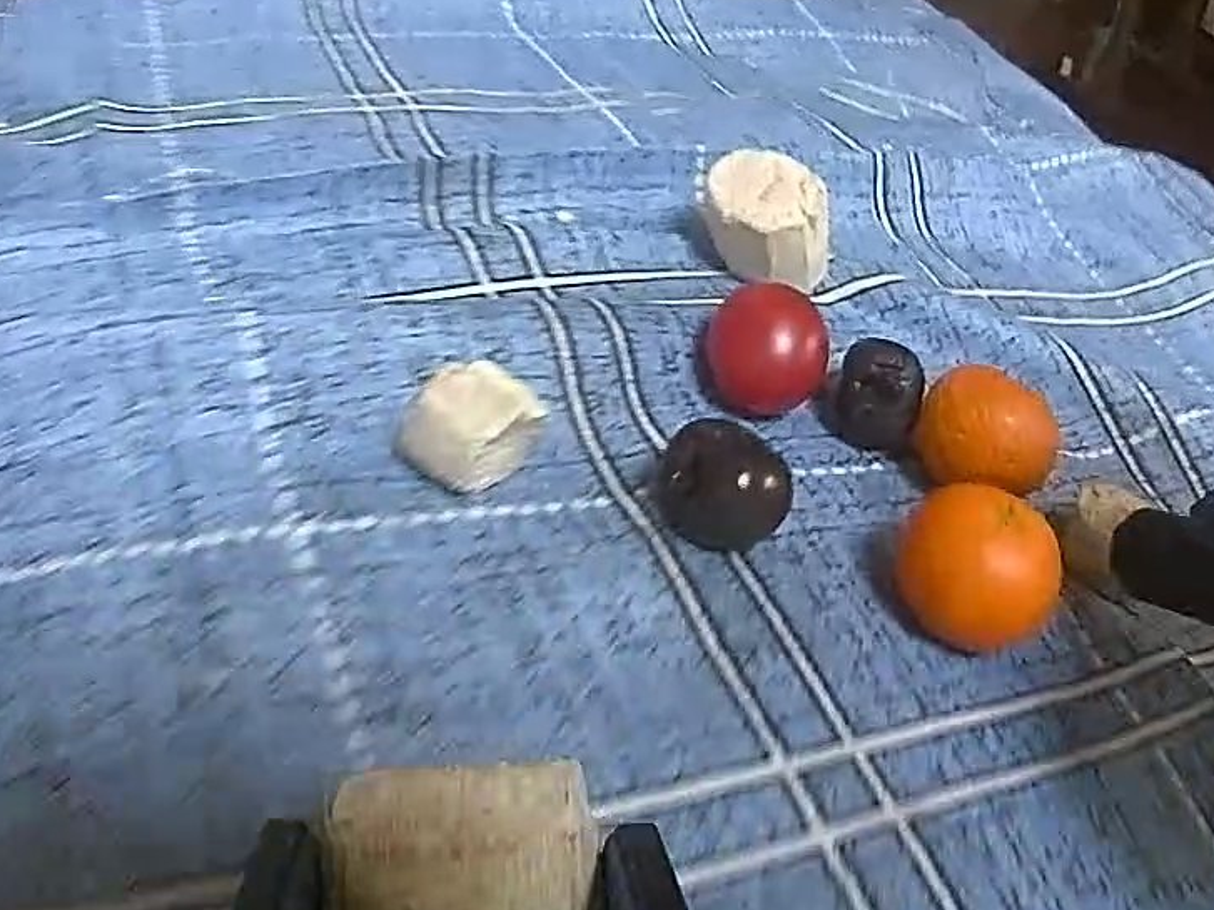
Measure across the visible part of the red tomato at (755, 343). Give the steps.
True size ~ 3.1 cm
Edges: (718, 306), (812, 401)
Apparent size = sqrt((812 - 718)**2 + (401 - 306)**2) = 134 px
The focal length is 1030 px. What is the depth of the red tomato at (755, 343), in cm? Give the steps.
Distance from the camera = focal length * true size / apparent size = 1030 * 3.1 / 134 = 23.8 cm
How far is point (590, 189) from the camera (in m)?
0.287
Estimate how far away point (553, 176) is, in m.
0.286
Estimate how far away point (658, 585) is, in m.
0.196
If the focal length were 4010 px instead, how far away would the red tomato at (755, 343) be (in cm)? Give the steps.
Distance from the camera = focal length * true size / apparent size = 4010 * 3.1 / 134 = 92.8 cm
